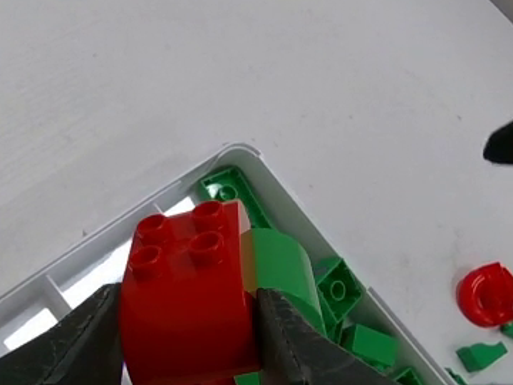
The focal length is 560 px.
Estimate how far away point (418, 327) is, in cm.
42.9
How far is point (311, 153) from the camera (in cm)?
45.8
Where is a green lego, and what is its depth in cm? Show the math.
Pixel: (478, 357)
Opposite edges: (461, 361), (507, 349)
Span in the image = √((507 - 461)² + (361 - 349)²) = 48 px
Real span ≈ 3.7 cm
Depth = focal length · real span / span in the image = 560 · 3.7 / 48 = 43.2 cm
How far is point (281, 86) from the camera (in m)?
0.476
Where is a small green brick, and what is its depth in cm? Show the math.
Pixel: (369, 344)
Opposite edges: (342, 336), (395, 356)
Span in the image = √((395 - 342)² + (356 - 336)²) = 57 px
Real span ≈ 3.7 cm
Depth = focal length · real span / span in the image = 560 · 3.7 / 57 = 36.4 cm
